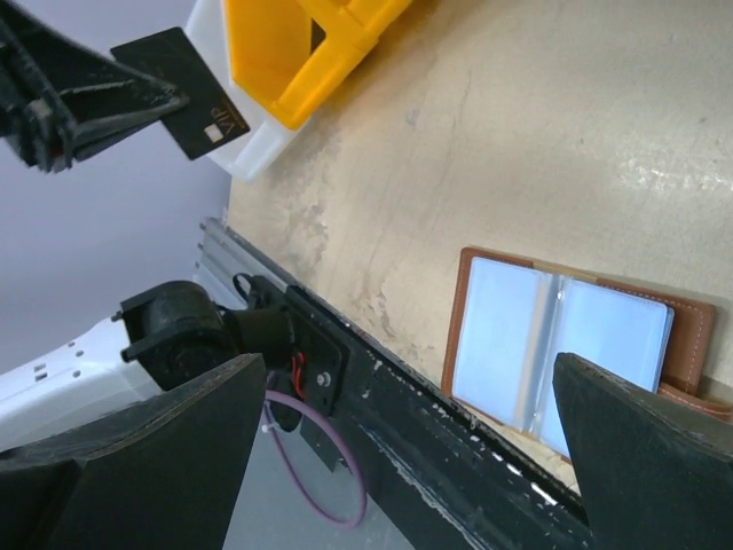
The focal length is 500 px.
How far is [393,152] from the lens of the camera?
1.296 ft

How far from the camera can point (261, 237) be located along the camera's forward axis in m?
0.594

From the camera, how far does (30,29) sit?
11.87 inches

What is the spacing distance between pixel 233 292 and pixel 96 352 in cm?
24.0

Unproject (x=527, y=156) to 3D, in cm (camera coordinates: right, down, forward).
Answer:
(9.7, -7.1, 29.2)

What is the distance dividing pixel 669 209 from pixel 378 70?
10.49 inches

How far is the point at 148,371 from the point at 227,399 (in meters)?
0.322

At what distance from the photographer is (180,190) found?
2.308 feet

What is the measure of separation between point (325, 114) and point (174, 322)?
0.758 feet

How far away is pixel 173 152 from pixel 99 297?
218 millimetres

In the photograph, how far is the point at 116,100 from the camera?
32.7cm

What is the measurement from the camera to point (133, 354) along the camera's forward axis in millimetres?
398

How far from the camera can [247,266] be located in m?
0.610

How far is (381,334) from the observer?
411 millimetres

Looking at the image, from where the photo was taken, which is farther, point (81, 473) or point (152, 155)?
point (152, 155)

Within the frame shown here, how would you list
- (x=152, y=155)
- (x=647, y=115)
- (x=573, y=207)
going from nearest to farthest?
(x=647, y=115) → (x=573, y=207) → (x=152, y=155)

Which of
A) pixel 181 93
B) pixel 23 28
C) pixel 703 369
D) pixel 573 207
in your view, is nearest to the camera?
pixel 703 369

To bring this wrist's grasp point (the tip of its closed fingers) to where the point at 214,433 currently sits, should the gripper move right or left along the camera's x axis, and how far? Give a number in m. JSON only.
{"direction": "left", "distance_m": 0.045}

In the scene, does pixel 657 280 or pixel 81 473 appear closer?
pixel 81 473

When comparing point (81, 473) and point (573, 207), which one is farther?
point (573, 207)

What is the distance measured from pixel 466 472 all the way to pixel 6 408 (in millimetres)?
339

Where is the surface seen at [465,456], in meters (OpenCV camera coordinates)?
(0.067, 0.123, 0.330)

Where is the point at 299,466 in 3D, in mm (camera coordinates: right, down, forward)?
(-68, 196, 512)

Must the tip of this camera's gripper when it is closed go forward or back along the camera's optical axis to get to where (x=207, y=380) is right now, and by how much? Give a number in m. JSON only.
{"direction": "back", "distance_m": 0.032}

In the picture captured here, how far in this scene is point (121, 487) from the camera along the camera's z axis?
3.09 inches

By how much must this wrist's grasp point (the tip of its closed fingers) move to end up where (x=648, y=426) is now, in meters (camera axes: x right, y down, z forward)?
(0.038, -0.001, -0.064)

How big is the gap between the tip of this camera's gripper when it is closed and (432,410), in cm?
22.3
